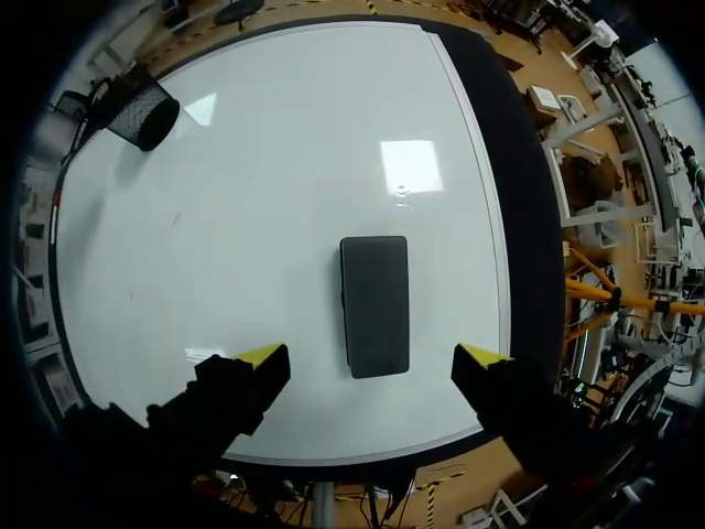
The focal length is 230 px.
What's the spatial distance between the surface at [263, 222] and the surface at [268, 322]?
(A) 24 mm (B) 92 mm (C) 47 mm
(B) 92 mm
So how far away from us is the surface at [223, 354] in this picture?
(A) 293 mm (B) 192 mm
(B) 192 mm
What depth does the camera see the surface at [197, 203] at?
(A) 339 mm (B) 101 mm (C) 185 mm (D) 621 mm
(C) 185 mm
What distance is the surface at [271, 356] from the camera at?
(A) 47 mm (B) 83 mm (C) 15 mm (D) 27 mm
(B) 83 mm
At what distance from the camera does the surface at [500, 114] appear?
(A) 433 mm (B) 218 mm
(B) 218 mm
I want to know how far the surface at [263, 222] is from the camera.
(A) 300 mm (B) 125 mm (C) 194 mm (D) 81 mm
(C) 194 mm
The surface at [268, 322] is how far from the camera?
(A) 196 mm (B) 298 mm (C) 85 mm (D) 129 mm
(A) 196 mm
